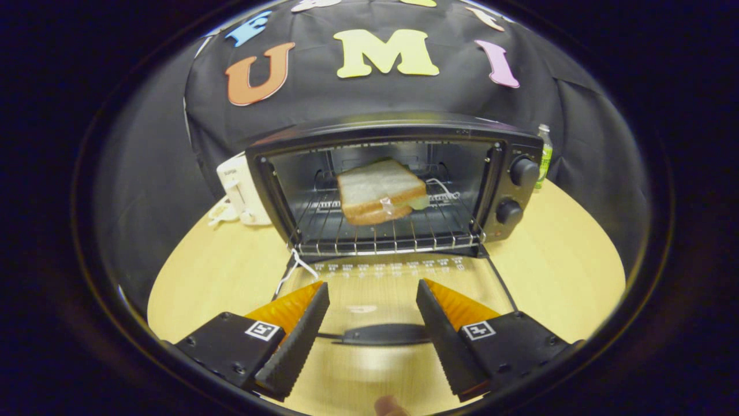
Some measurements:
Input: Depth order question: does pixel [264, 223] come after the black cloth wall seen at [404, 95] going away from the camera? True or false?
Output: false
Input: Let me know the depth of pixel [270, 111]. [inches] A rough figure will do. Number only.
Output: 19
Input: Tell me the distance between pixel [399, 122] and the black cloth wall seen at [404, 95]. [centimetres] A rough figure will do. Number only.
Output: 48
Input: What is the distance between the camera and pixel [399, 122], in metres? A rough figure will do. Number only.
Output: 0.15
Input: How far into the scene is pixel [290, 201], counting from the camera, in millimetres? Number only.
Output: 227
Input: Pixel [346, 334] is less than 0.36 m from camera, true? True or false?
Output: true
